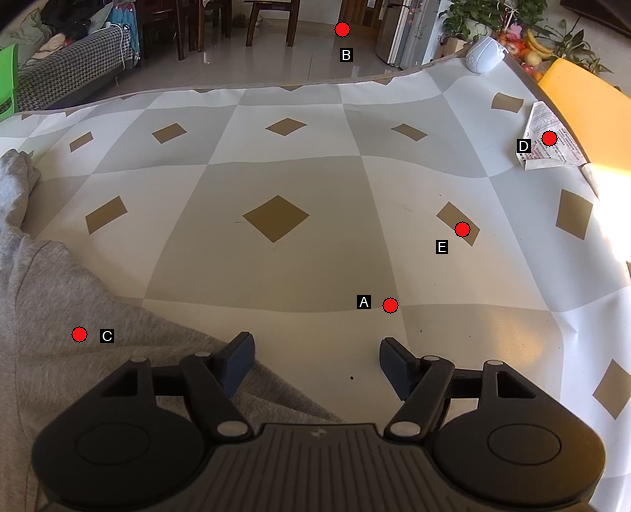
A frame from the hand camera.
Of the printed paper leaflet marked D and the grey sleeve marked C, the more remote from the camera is the printed paper leaflet.
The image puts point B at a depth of 302.5 cm.
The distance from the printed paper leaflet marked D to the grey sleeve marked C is 47.1 cm.
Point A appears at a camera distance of 18.9 cm.
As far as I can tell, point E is 25.1 cm from the camera.
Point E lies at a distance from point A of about 12.5 cm.
